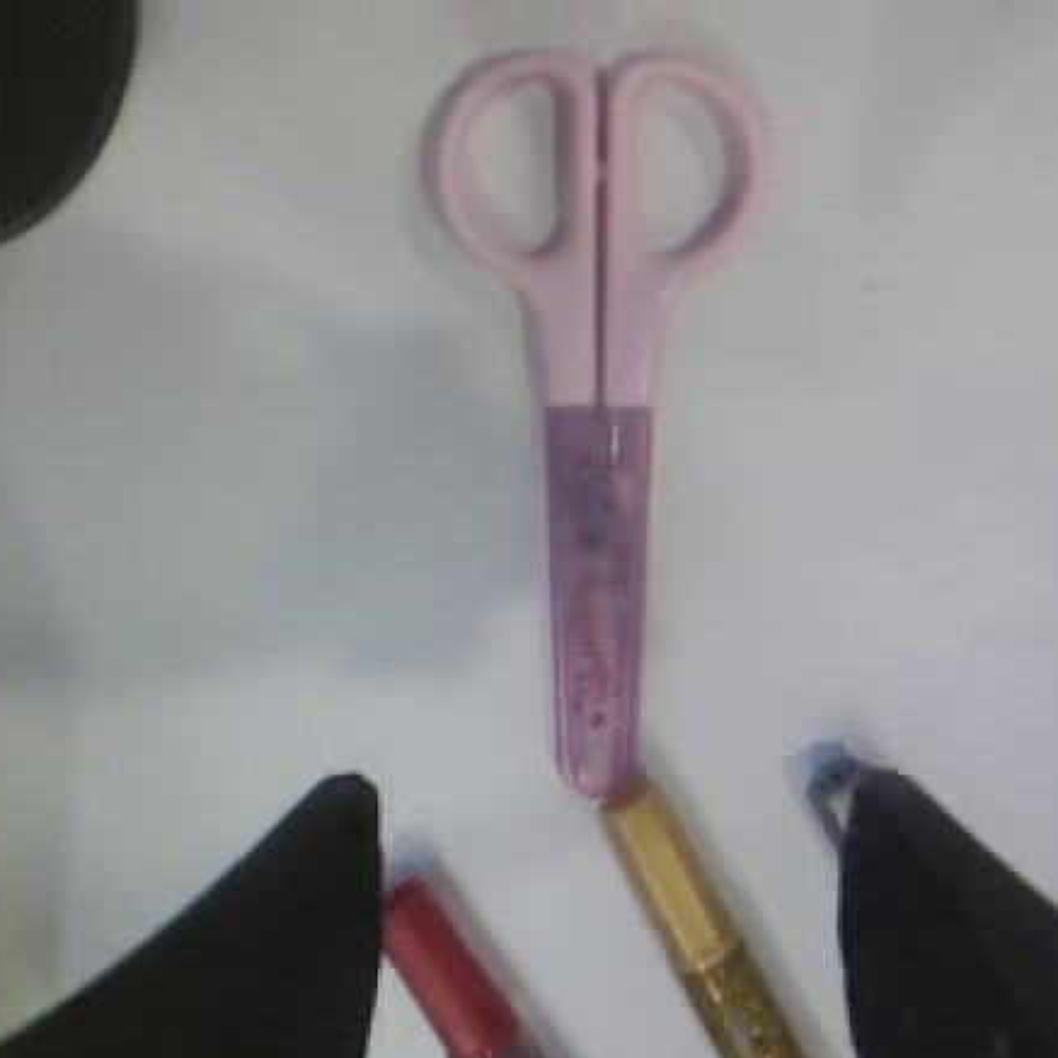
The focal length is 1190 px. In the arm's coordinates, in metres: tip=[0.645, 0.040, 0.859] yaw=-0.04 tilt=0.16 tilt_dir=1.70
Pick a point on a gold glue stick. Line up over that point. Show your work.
Gold glue stick: at (722, 981)
Spot straight below the gripper: (619, 623)
Gap right in the picture ≈ 0.019 m
Gap up in the picture ≈ -0.062 m
Picture right, in the arm's axes = (cos(yaw), sin(yaw)) = (cos(-0.04), sin(-0.04)) = (0.999, -0.040)
Picture up, in the arm's axes = (-sin(yaw), cos(yaw)) = (0.040, 0.999)
Move = gap right × picture right + gap up × picture up = 0.019 × (0.999, -0.040) + (-0.062) × (0.040, 0.999) = (0.017, -0.063) m
Goal = tip + move = (0.645, 0.040) + (0.017, -0.063) = (0.662, -0.023) m
Length of the move = √(0.017² + (-0.063)²) = 0.065 m
Lined up before the move (within 0.02 m)? 0.065 ≥ 0.02, so no
